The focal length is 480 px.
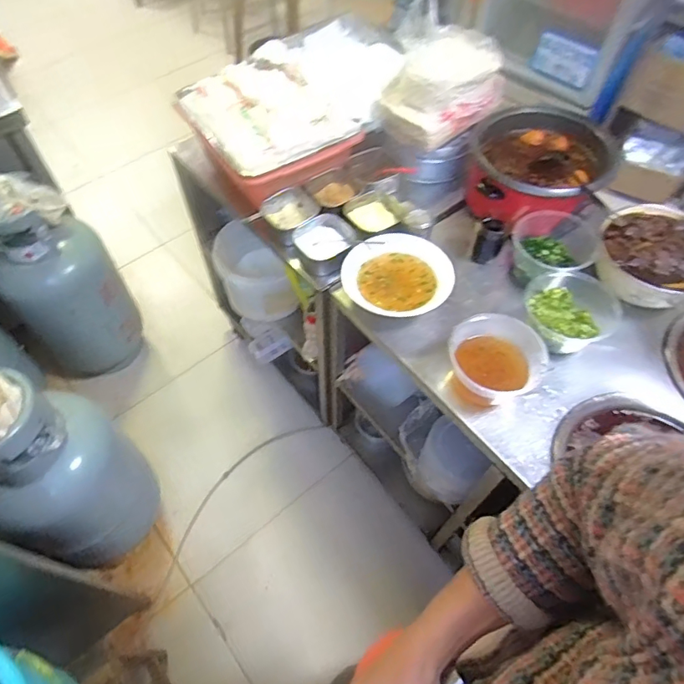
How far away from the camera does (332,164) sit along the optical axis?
39.89 inches

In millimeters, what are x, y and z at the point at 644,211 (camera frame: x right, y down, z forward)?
(518, -224, 890)

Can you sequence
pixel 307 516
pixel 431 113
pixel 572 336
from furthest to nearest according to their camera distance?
pixel 307 516 → pixel 431 113 → pixel 572 336

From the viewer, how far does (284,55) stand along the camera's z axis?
3.856 ft

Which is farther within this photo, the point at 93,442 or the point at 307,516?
the point at 307,516

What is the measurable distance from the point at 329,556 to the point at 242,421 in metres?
0.534

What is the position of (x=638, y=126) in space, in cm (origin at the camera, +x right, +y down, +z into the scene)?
(116.7, -85.6, 205.1)

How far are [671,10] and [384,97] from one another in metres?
1.385

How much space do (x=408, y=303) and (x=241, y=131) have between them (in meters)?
0.493

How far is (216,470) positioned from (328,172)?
97.9 centimetres

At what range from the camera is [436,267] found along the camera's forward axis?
0.881m

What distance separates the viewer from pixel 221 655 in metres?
1.169

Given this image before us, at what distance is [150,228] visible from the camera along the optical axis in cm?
191.9

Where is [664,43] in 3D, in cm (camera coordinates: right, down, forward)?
(110.7, -103.7, 180.5)

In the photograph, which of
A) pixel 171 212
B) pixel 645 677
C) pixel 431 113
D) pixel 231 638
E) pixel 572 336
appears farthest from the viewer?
pixel 171 212

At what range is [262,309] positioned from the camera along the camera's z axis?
1.158 metres

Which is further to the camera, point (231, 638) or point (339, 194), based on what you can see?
point (231, 638)

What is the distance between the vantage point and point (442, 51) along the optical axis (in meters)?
0.938

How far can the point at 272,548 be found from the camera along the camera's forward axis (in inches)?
51.59

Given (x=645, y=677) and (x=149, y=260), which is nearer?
(x=645, y=677)

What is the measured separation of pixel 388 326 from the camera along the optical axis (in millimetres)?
860

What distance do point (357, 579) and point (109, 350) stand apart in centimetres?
107.5

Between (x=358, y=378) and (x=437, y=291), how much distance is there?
0.338 m
